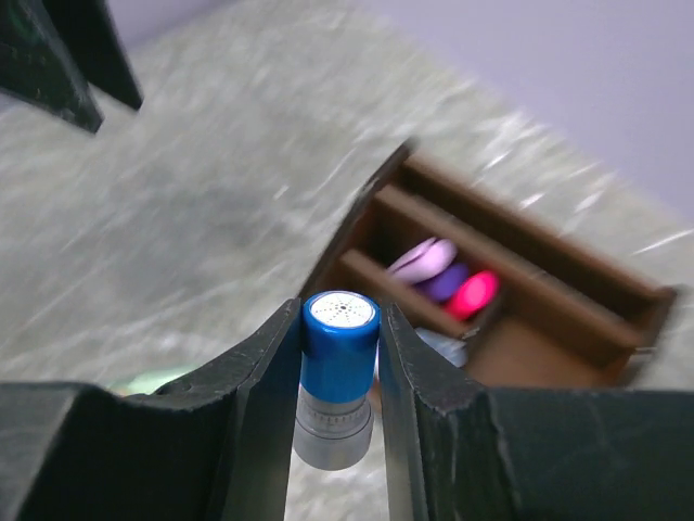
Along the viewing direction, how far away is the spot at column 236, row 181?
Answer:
453 millimetres
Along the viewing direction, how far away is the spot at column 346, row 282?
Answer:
293 millimetres
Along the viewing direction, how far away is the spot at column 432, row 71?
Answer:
531 millimetres
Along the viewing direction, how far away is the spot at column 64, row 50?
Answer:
224 millimetres
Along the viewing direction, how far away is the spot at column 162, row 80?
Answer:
538 millimetres
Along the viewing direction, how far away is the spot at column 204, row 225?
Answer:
427 millimetres
